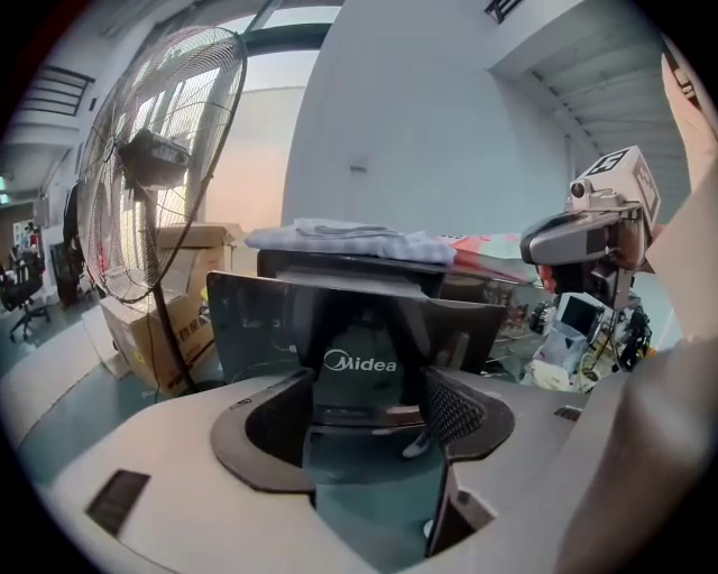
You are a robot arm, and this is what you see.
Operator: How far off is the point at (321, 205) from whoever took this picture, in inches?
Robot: about 33.0 inches
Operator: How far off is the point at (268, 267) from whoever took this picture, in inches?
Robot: about 6.4 inches
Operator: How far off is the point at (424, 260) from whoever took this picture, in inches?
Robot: about 7.3 inches
